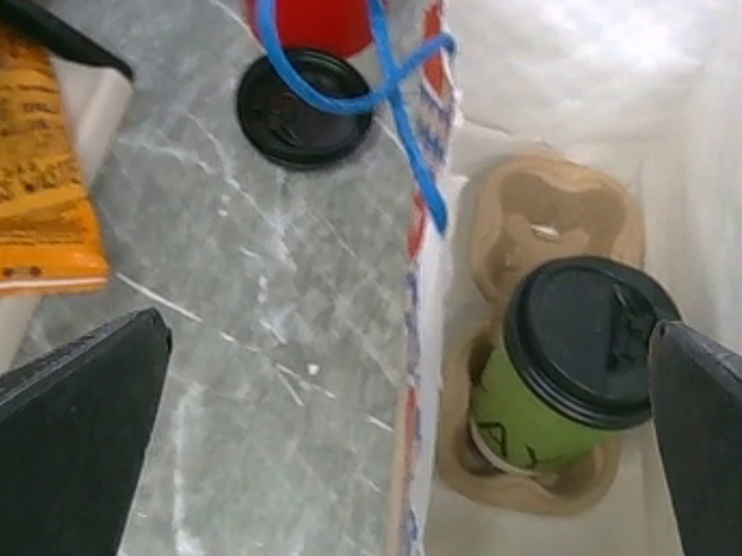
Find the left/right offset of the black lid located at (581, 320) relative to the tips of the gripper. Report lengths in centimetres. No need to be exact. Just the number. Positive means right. 7
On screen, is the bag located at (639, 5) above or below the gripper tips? Above
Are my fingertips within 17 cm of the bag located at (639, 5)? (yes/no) No
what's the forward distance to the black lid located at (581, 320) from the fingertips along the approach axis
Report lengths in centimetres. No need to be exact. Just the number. 14
